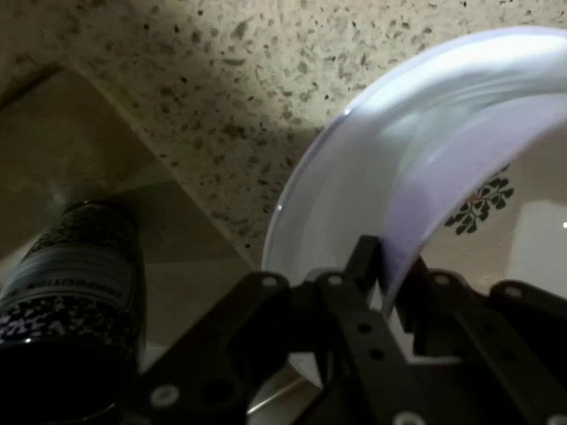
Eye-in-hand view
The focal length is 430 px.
Which one's nearer, point [113, 283] or point [152, 70]?
(A) point [152, 70] (B) point [113, 283]
=> A
What's the depth of point [95, 335] in this frame?
(A) 20.5cm (B) 12.6cm
=> A
I'm trying to tell which is farther from the camera, point [28, 335] or point [244, 298].
(A) point [244, 298] (B) point [28, 335]
=> B
which is nearer, point [72, 26] or point [557, 176]
(A) point [557, 176] (B) point [72, 26]
=> B
Tell me the distance between point [95, 335] and point [72, 26].
(A) 7.1cm (B) 13.4cm
=> B
Give me the direct distance from point [28, 335] to point [244, 298].
(A) 7.0cm (B) 12.9cm (C) 3.8cm (D) 2.0cm
=> B
how far is it point [152, 70] to point [557, 176]
(A) 8.5cm (B) 17.1cm
=> B
